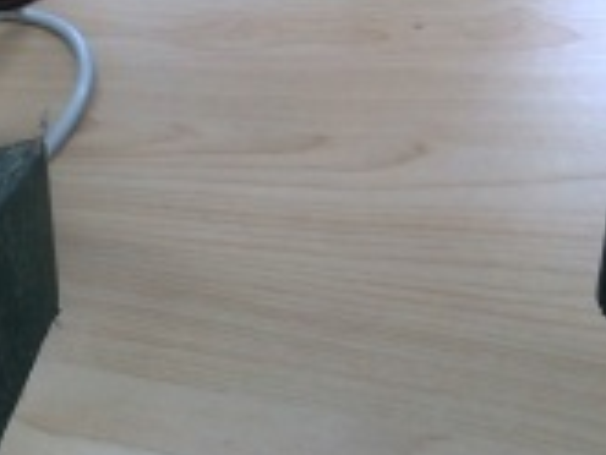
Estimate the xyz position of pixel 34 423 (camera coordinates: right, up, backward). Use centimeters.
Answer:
(-7.0, -5.1, -21.0)

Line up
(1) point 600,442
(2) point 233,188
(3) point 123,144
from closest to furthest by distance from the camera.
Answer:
(1) point 600,442 < (2) point 233,188 < (3) point 123,144

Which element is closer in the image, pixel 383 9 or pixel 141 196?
pixel 141 196

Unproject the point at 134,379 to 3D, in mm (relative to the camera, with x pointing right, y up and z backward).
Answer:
(-45, -40, -214)

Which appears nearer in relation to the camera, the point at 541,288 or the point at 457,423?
the point at 457,423

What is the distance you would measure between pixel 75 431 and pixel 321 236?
8.6cm

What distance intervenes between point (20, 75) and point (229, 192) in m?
0.116

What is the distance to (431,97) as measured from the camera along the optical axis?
0.883 ft

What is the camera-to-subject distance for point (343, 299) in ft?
0.729

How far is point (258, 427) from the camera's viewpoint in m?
0.202

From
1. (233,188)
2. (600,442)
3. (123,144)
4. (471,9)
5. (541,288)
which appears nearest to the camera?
(600,442)

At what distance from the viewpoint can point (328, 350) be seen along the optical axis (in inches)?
8.38

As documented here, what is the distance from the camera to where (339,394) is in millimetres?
204

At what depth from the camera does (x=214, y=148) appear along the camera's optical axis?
267mm

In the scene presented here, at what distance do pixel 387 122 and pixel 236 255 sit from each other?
0.069 metres

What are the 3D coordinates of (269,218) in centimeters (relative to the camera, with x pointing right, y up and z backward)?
(-1.0, 0.3, -24.4)

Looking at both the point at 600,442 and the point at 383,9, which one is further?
the point at 383,9

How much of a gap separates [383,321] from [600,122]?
0.098m

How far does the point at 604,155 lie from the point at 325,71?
0.099m

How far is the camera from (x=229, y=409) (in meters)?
0.205

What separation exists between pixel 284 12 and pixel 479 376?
17.1cm

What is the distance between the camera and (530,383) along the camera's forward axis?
7.85 inches

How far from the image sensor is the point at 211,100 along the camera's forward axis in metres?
0.283
